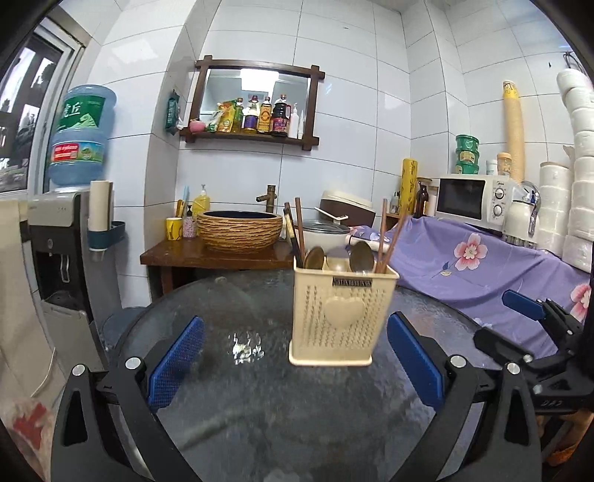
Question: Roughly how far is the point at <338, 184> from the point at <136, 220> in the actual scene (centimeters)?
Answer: ~111 cm

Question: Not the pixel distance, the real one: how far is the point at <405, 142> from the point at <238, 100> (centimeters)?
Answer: ~113 cm

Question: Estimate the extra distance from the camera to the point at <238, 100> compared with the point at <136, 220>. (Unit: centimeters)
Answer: ~25 cm

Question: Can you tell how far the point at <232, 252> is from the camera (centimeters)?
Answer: ~88 cm

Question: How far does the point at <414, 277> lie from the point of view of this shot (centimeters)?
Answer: ~81 cm

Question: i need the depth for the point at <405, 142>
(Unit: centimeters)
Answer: ~135 cm

